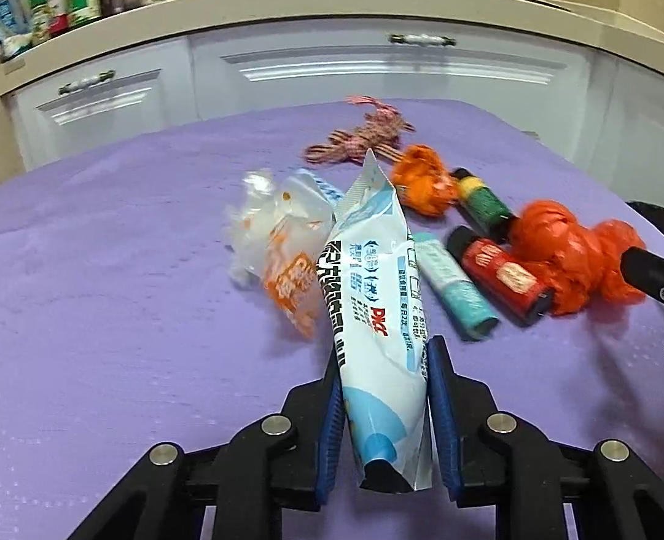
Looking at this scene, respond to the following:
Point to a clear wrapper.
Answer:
(278, 247)

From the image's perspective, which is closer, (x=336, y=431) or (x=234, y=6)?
(x=336, y=431)

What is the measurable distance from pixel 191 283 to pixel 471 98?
25.15 inches

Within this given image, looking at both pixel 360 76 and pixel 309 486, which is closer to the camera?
pixel 309 486

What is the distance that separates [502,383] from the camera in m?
0.151

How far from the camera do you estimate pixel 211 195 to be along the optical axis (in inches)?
11.34

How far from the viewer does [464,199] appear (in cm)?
24.5

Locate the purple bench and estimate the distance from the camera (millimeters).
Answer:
(75, 314), 194 millimeters

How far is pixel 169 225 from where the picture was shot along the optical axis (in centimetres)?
26.0

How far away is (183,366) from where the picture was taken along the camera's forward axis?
0.167m

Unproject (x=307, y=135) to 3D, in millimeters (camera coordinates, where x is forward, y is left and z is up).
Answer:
(374, 28, 139)

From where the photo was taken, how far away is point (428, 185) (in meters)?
0.236

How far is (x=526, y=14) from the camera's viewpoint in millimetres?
500

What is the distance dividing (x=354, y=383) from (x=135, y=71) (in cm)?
65.3

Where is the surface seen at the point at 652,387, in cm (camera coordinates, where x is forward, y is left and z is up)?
(13.4, -16.0, -6.3)

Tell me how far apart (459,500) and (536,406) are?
0.331ft

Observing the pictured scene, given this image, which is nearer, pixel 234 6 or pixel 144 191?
pixel 144 191

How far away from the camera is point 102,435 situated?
0.137 meters

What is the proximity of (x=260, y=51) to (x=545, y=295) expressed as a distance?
577 millimetres
